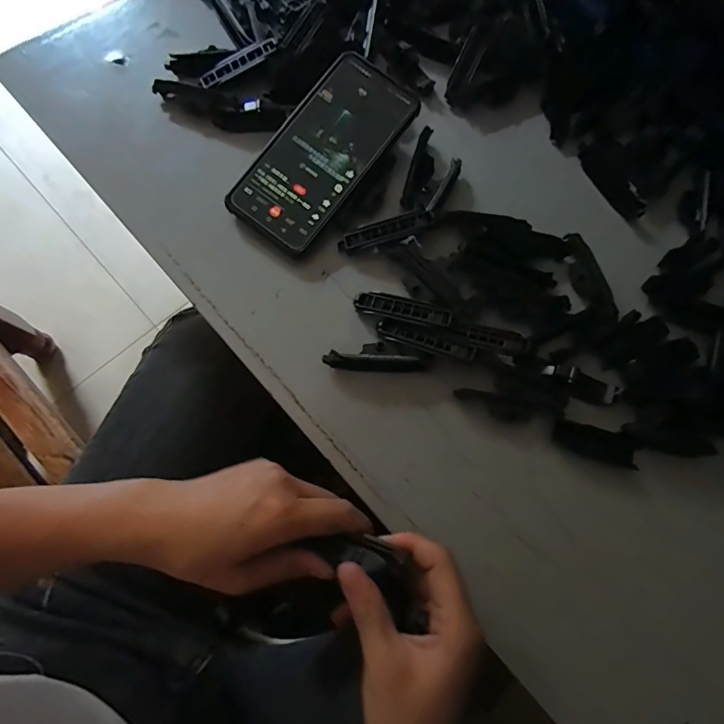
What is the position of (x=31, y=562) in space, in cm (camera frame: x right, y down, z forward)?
(-19.3, 11.7, 25.4)

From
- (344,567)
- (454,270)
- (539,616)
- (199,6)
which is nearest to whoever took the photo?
(344,567)

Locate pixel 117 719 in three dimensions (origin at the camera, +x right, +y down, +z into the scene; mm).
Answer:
(-164, 240, 294)

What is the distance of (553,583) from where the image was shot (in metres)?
0.296

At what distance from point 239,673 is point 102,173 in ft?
1.506

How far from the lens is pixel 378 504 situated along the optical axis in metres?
0.315

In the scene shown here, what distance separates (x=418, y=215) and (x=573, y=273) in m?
0.137

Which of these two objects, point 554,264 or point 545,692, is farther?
point 554,264

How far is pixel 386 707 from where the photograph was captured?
222mm

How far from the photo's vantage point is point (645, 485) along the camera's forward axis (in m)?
0.323

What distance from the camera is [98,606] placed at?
372 millimetres

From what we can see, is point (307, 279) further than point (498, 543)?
Yes

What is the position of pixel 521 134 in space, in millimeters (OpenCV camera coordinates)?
(149, -212, 406)

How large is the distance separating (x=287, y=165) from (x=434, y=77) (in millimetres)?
174

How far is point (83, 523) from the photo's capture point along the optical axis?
249 millimetres

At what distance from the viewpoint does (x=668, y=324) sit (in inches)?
13.84

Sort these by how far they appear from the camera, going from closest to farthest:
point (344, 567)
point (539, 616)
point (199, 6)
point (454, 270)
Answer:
1. point (344, 567)
2. point (539, 616)
3. point (454, 270)
4. point (199, 6)

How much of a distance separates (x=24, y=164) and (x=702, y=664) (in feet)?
4.928

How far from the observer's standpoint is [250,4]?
1.356 feet

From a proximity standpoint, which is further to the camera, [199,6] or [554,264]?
[199,6]

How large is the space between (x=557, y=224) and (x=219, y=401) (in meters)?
0.349

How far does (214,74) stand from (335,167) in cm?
14.8

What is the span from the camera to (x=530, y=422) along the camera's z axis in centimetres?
32.8
